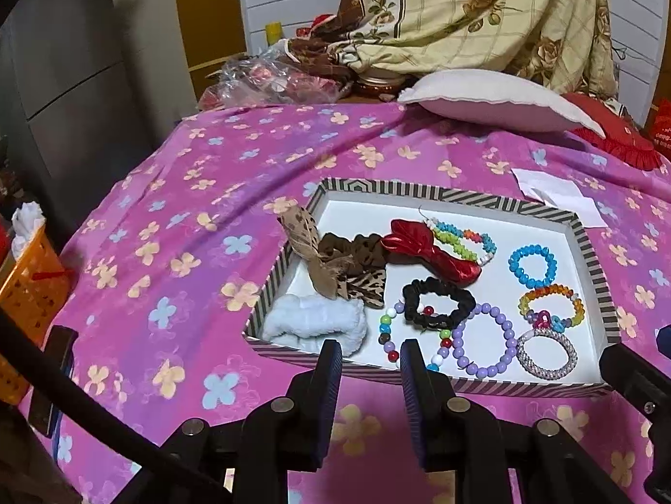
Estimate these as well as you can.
**Question:** Is it a mistake to think the pillow located at (x=491, y=98) is larger in real life than the black scrunchie located at (x=438, y=321)?
**Answer:** no

**Question:** For a person standing where the camera is and facing the same way, which hand, left or right, is nearer to the black scrunchie located at (x=438, y=321)?
**Answer:** right

